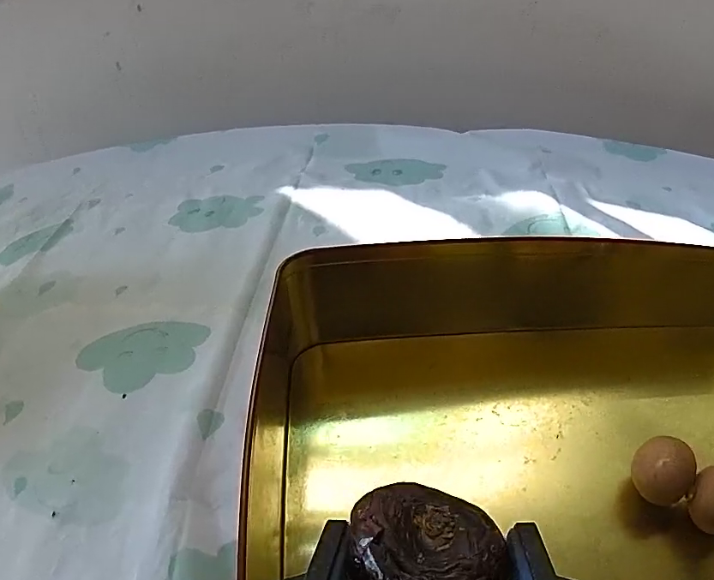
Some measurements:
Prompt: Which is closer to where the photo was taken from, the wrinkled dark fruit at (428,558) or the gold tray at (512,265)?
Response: The wrinkled dark fruit, I think.

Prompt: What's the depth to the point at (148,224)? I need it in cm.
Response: 33.2 cm.

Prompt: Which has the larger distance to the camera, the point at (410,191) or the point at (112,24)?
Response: It's the point at (112,24).

